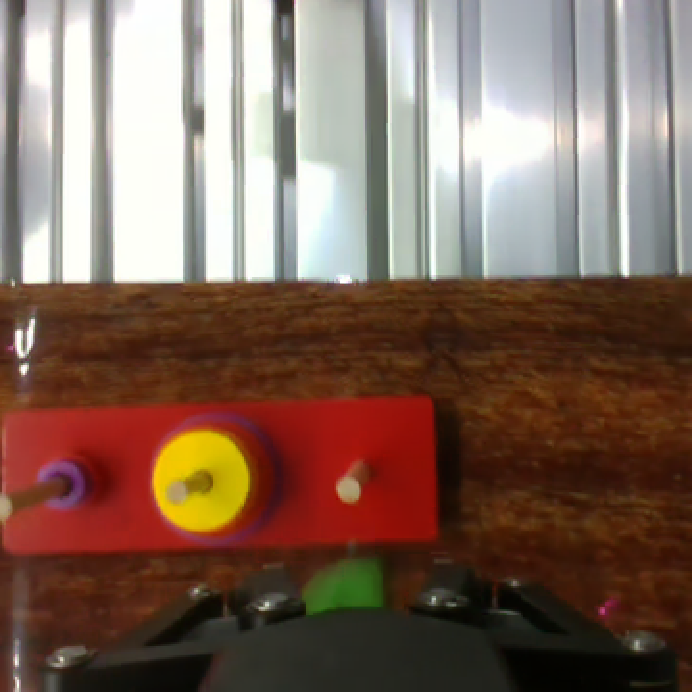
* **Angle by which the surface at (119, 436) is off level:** 2°
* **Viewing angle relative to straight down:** 7°
